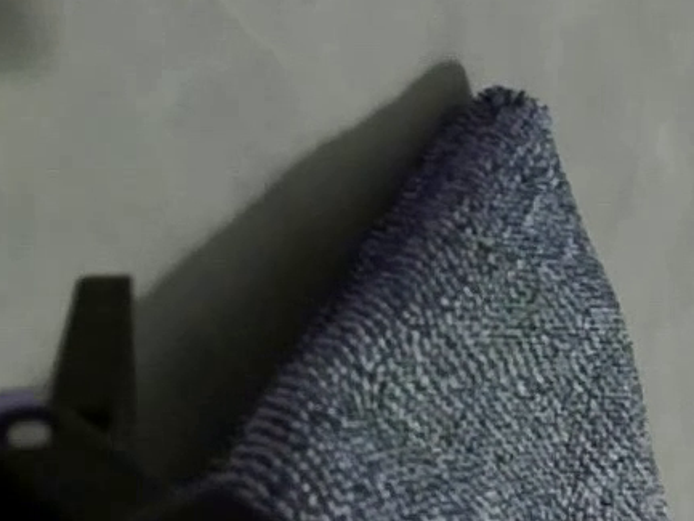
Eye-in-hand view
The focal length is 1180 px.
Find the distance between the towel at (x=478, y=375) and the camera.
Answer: 273 mm.
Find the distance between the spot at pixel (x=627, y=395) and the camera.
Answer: 332 mm.
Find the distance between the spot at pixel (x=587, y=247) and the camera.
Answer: 320 mm.
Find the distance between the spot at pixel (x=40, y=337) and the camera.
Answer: 208 mm.
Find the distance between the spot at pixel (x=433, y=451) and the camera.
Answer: 258 mm.
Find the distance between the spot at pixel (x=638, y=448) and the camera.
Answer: 339 mm.
